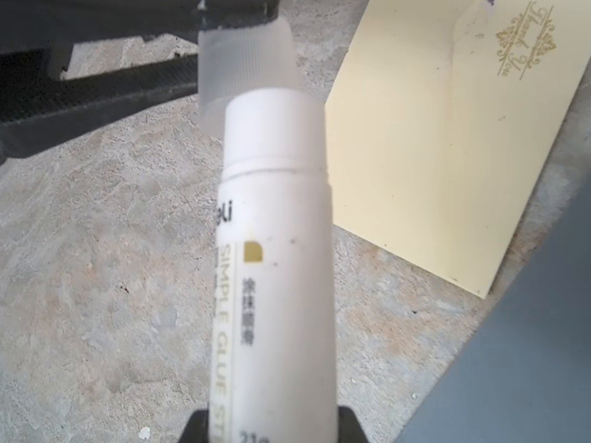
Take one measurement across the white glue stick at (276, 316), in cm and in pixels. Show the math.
Physical size ≈ 2.2 cm
Opposite edges: (214, 316), (333, 316)
Apparent size = 333 - 214 = 119 px
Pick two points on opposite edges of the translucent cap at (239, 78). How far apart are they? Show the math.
Physical size ≈ 2.6 cm
Opposite edges: (198, 87), (295, 67)
Apparent size = sqrt((295 - 198)^2 + (87 - 67)^2) = 99 px
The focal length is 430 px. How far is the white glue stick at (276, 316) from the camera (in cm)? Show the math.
Depth = focal length * physical size / apparent size = 430 * 2.2 / 119 = 7.9 cm
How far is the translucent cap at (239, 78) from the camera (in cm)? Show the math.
Depth = focal length * physical size / apparent size = 430 * 2.6 / 99 = 11.3 cm
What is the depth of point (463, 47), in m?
0.22
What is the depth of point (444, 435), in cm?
18.6
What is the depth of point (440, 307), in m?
0.20
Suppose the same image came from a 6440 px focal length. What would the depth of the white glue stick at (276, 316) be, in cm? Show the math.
Depth = focal length * physical size / apparent size = 6440 * 2.2 / 119 = 119.1 cm
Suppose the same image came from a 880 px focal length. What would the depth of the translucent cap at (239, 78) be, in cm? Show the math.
Depth = focal length * physical size / apparent size = 880 * 2.6 / 99 = 23.1 cm
